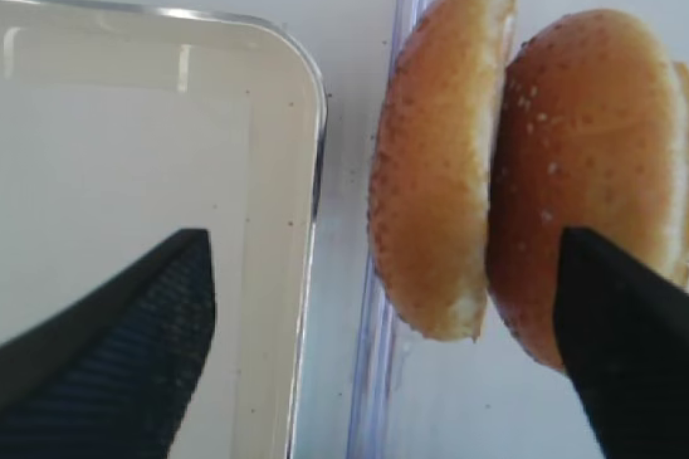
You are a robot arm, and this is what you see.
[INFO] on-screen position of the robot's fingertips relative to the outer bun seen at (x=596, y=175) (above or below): Below.
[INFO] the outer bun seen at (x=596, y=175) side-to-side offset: 1.7 inches to the right.
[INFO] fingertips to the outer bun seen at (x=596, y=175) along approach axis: 0.4 inches.
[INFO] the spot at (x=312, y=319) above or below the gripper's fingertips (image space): Below.
